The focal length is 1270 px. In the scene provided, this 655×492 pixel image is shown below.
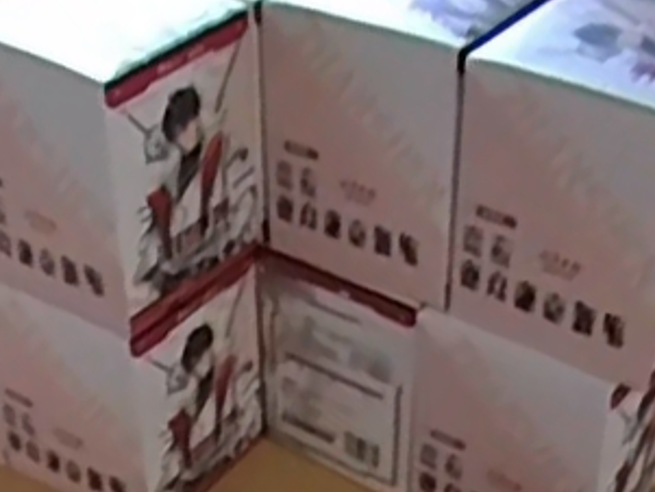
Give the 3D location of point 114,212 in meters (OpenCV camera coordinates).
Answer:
(-0.077, -0.012, 0.461)

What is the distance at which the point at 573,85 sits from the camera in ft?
1.380

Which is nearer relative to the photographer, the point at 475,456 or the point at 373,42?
the point at 373,42

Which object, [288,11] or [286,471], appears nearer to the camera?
[288,11]

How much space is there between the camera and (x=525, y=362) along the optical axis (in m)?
0.485

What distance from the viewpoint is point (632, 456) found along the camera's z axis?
1.666ft

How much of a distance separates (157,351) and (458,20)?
17.7cm

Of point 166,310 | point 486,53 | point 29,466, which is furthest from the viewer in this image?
point 29,466

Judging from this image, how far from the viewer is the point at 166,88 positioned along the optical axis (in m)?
0.458

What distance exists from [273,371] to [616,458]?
164mm

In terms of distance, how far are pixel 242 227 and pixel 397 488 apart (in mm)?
138

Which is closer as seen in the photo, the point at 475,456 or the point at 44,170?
the point at 44,170

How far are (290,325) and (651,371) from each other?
6.60 inches

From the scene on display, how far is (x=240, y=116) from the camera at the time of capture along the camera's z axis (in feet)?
1.655

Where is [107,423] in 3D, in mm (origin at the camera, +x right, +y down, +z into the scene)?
(-91, 73, 521)

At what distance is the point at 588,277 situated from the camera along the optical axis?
0.447 m

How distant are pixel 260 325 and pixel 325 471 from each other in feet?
0.250

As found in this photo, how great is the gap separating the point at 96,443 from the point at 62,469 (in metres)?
0.035

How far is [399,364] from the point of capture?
1.731 feet

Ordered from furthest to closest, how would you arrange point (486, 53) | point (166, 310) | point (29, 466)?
point (29, 466) > point (166, 310) > point (486, 53)

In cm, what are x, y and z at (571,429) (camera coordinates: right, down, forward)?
(9.4, 7.1, 48.7)

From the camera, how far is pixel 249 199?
1.719 feet

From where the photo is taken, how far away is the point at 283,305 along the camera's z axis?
0.553 meters
